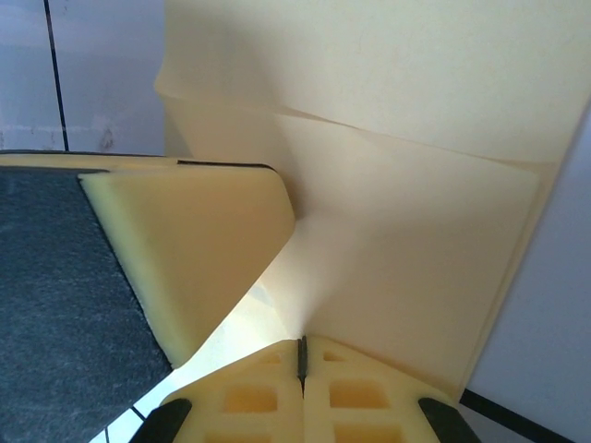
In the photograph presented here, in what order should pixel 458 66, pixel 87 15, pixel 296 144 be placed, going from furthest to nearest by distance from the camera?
1. pixel 87 15
2. pixel 296 144
3. pixel 458 66

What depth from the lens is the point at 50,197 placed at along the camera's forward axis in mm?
53

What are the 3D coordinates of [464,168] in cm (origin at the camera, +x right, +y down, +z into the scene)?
(2.9, -1.0, 6.2)

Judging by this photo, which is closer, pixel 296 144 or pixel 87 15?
pixel 296 144

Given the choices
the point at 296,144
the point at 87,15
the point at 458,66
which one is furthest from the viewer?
the point at 87,15

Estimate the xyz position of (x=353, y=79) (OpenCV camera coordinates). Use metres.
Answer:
(0.011, -0.028, 0.071)

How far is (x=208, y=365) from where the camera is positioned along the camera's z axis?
5.02 inches

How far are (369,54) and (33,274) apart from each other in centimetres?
6.8

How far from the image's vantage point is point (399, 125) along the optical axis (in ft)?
0.221

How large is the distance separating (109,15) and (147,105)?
1.26 inches

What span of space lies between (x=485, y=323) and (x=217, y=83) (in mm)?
82

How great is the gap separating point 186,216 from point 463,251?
0.162ft

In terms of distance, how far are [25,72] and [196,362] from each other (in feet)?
0.494

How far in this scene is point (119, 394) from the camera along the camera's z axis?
0.202ft

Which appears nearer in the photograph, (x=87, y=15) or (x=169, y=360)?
(x=169, y=360)

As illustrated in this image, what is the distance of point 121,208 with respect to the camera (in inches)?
2.16

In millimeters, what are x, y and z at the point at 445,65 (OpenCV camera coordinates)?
(25, -27, 60)

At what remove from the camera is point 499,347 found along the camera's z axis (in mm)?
66

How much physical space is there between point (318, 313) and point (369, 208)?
1.23 inches

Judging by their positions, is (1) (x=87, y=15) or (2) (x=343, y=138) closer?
(2) (x=343, y=138)

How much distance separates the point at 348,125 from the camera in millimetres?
74

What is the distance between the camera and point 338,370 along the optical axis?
0.242ft

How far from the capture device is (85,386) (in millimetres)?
60
